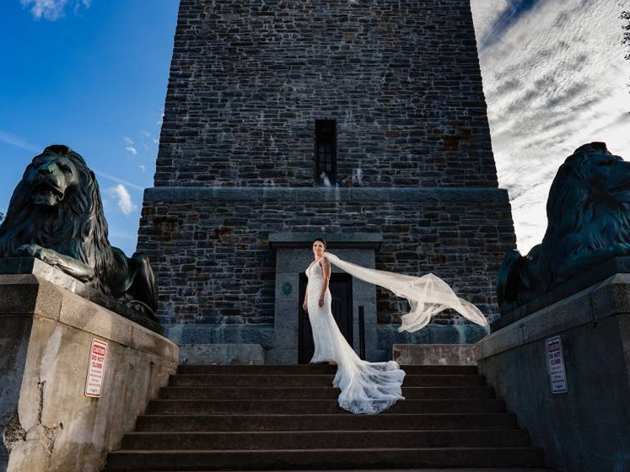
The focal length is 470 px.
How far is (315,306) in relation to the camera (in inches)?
272

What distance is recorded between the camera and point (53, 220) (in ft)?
13.0

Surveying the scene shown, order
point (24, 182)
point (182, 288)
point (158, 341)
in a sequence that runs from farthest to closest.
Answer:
point (182, 288) > point (158, 341) > point (24, 182)

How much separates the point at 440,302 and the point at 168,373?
379 cm

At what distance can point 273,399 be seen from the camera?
17.0 feet

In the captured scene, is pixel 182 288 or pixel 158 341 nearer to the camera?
pixel 158 341

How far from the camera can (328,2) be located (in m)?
12.6

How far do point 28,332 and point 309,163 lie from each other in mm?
8671

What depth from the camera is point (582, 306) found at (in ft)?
11.1

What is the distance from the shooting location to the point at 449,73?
11990 mm

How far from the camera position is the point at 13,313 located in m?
3.13

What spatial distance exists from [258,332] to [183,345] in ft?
5.77

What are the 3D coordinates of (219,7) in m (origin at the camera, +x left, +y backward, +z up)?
(2.53, -12.59, 6.09)

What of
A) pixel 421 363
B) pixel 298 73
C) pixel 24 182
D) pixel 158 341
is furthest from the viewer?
pixel 298 73

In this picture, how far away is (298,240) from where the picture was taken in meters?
10.1

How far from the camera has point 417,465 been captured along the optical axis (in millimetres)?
4114

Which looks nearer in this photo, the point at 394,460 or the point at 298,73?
the point at 394,460

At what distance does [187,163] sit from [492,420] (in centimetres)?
885

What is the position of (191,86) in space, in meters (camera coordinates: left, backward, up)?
(3.08, -11.88, 3.75)

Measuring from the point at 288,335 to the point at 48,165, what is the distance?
648cm

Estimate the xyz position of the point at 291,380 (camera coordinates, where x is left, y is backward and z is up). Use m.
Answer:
(0.29, -5.79, -1.76)

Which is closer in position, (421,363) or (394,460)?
(394,460)

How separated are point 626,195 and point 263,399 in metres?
3.95
